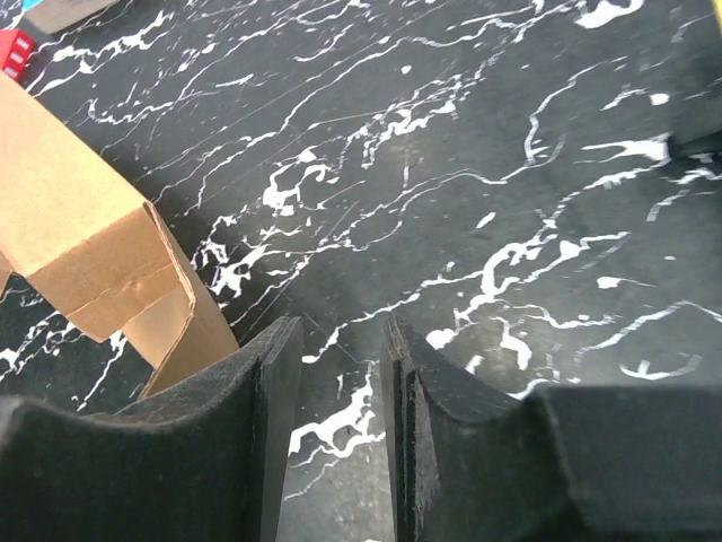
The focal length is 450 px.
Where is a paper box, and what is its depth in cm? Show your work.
Position in the image: (81, 234)
Opposite edges: (44, 297), (137, 192)
Size in the image = sqrt((137 - 44)^2 + (297 - 192)^2) = 140 px
True size: about 4.9 cm
Distance from the camera = focal length * true size / size in the image = 450 * 4.9 / 140 = 15.8 cm
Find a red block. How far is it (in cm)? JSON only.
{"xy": [18, 55], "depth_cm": 36.2}
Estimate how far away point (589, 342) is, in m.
0.186
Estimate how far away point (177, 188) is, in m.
0.279
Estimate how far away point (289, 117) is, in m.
0.265
